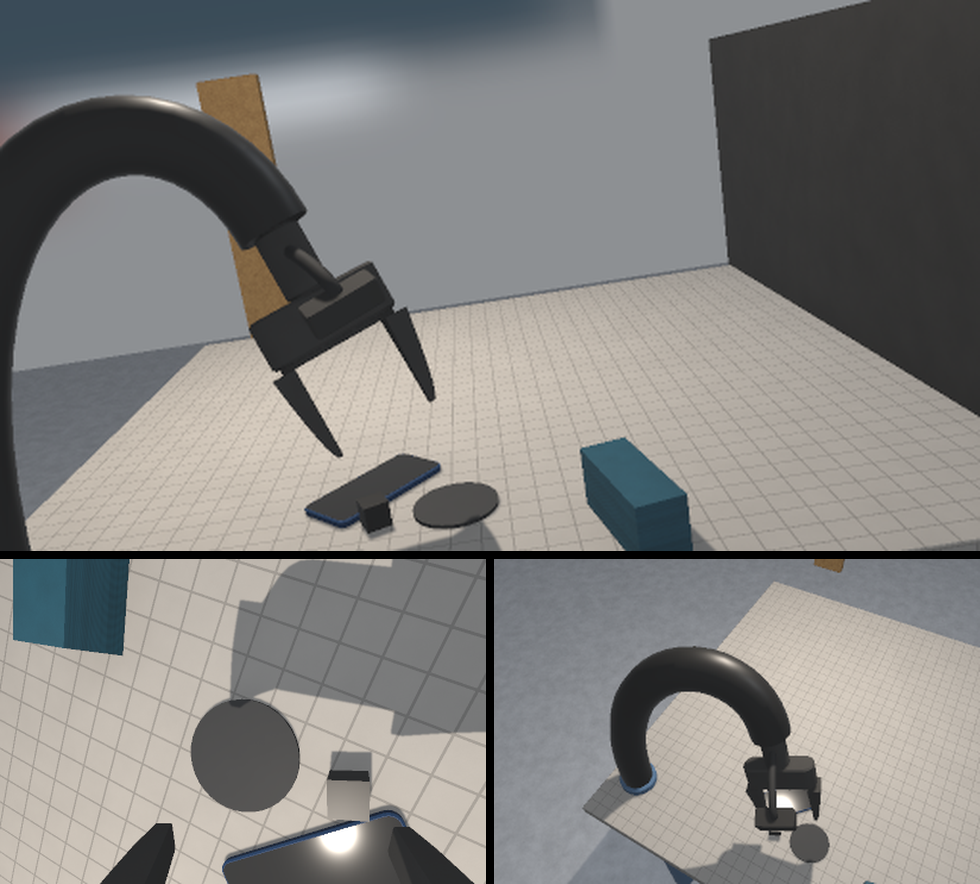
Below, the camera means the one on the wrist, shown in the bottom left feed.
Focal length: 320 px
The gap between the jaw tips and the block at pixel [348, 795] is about 76 millimeters.
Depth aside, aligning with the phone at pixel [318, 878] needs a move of 35 millimeters right and 93 millimeters down.
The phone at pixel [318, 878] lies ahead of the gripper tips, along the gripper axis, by 58 millimeters.
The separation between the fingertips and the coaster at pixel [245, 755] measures 106 millimeters.
